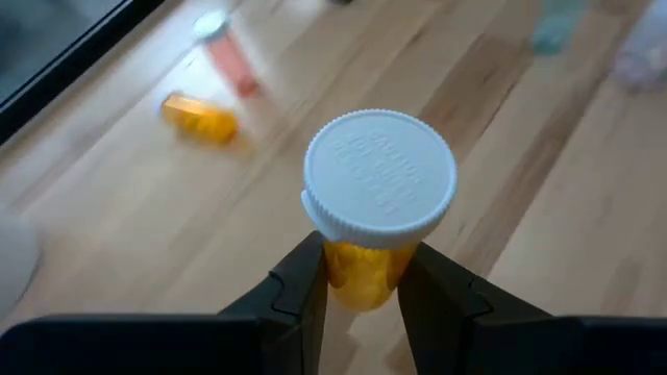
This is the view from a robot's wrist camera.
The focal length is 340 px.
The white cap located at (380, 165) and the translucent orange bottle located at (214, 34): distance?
21.2 cm.
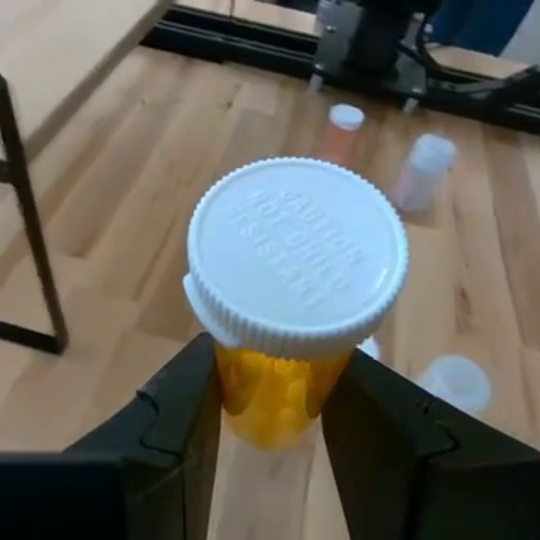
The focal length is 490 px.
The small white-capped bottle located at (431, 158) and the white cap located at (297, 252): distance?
36.5 cm.
